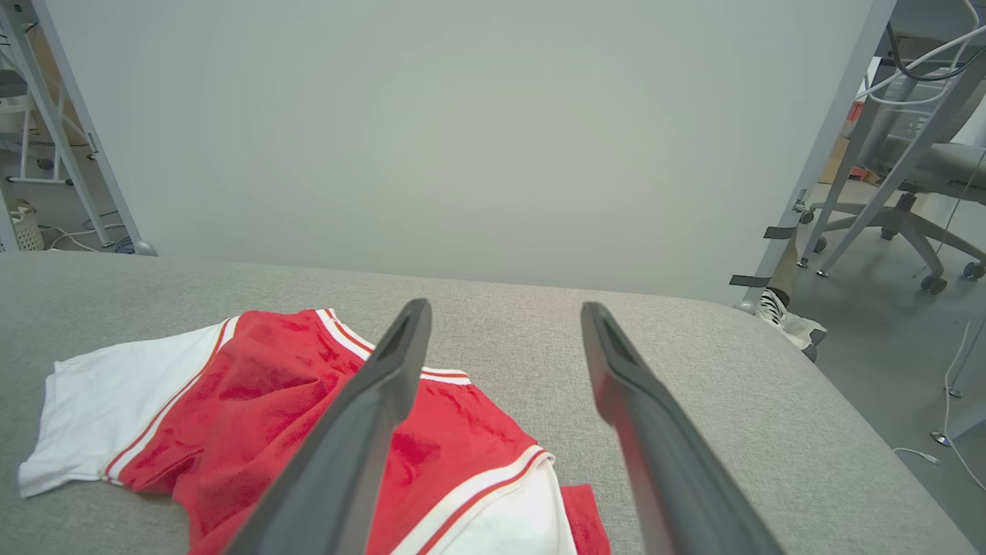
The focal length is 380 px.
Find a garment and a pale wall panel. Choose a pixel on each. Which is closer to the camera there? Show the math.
Garment: at (253, 401), depth ≈ 20.6 cm
Pale wall panel: at (462, 132), depth ≈ 56.9 cm
Depths: 20.6 < 56.9
Closer: garment
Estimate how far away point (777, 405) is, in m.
0.310
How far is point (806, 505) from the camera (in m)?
0.235
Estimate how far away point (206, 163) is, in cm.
64.4
